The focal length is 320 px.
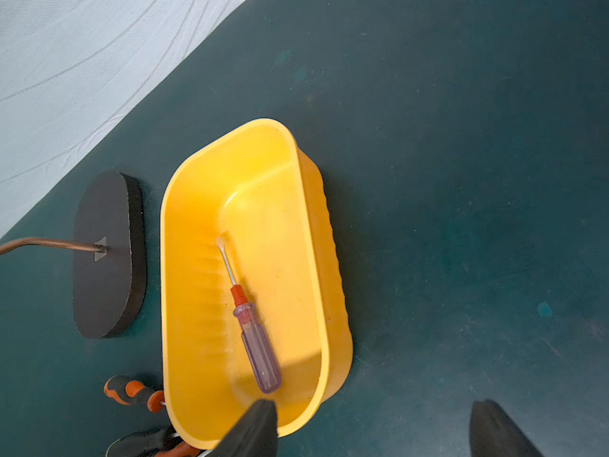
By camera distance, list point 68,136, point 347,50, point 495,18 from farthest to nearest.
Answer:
point 68,136 > point 347,50 > point 495,18

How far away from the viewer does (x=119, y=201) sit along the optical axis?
48.8cm

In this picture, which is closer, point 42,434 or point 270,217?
point 270,217

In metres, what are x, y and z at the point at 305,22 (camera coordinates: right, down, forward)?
(0.005, -0.238, 0.411)

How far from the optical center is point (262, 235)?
36.1 centimetres

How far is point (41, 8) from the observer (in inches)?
17.42

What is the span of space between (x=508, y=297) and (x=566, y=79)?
0.581 ft

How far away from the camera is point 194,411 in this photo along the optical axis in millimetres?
294

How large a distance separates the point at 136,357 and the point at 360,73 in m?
0.41

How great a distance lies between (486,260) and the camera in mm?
237

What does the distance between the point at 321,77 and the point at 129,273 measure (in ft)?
1.07

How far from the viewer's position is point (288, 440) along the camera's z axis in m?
0.29

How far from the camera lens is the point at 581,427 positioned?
7.11 inches

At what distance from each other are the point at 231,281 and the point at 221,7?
367mm

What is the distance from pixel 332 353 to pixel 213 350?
156mm

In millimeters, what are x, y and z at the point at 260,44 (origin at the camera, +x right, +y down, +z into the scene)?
(-52, -225, 444)

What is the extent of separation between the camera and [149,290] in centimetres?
44.3

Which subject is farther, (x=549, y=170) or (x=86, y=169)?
(x=86, y=169)

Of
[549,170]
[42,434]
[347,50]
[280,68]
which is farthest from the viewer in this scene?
[42,434]

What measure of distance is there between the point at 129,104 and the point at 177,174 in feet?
0.92

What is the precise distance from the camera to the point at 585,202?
20.9cm

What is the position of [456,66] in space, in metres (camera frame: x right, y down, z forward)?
(0.147, -0.146, 0.291)

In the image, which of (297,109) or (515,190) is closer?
(515,190)
